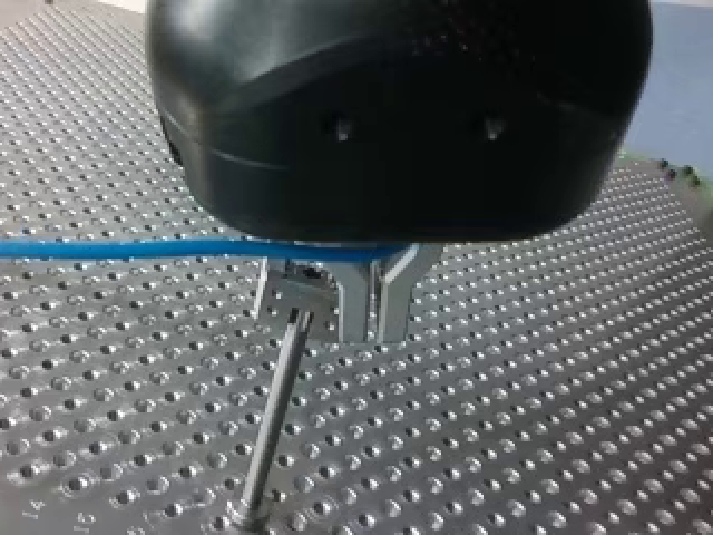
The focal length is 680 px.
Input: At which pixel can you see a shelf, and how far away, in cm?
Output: No shelf visible
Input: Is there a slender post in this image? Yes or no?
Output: Yes
